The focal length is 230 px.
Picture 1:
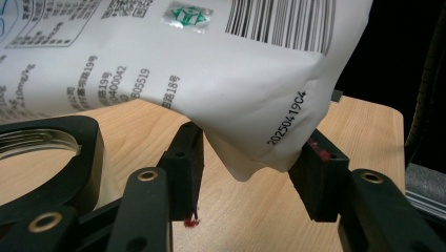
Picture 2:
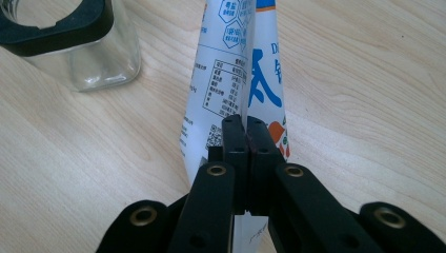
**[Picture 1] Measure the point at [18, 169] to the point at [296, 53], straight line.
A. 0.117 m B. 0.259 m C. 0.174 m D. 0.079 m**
B

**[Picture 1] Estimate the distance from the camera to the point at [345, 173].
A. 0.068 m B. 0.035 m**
A

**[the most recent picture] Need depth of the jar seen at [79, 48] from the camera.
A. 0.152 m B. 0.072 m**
A

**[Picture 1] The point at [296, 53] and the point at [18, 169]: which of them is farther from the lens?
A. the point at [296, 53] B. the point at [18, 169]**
B

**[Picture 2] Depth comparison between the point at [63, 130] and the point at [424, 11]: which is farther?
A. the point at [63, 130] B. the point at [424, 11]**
B

